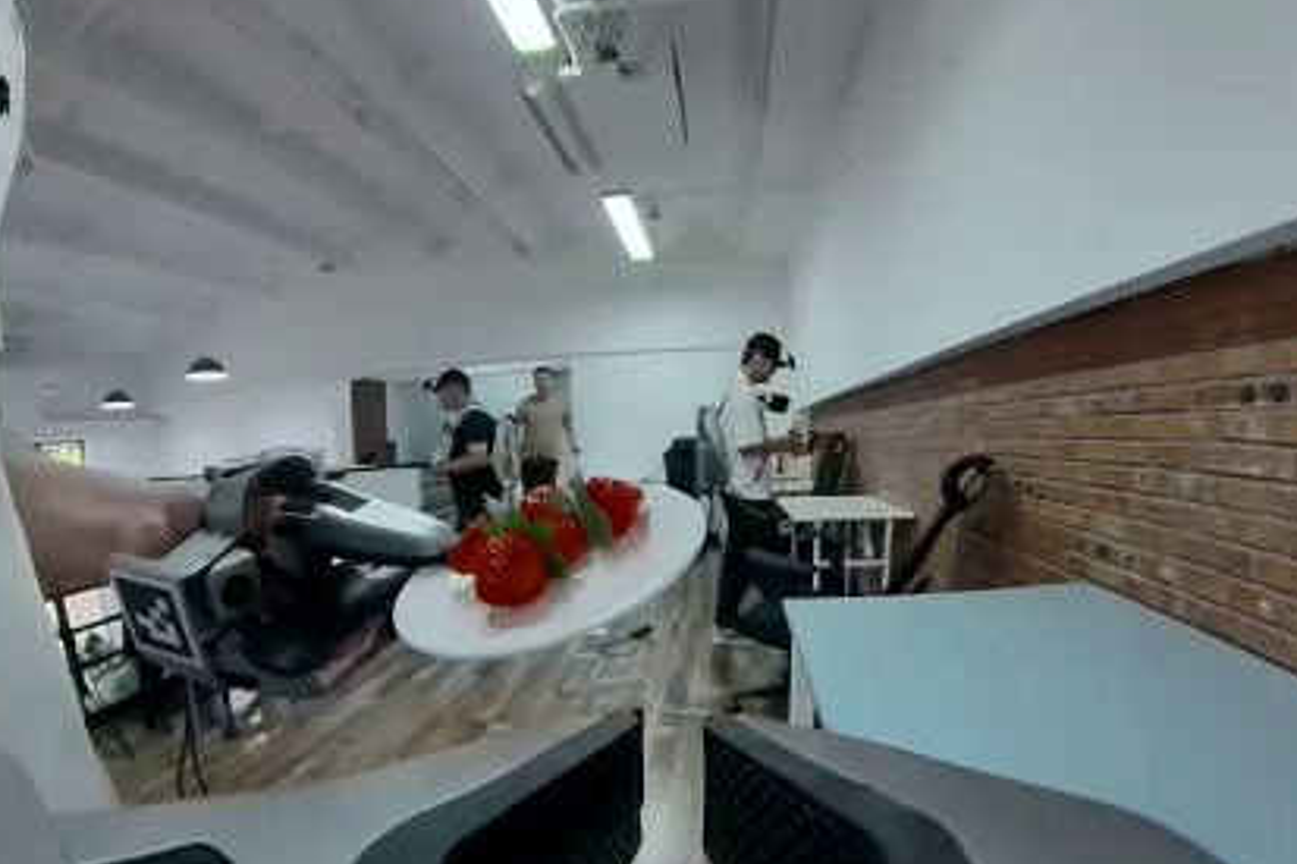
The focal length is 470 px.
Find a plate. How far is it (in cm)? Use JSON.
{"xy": [598, 585], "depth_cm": 20.6}
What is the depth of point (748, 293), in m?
4.235
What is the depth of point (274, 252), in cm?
367.5
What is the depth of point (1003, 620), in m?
0.785
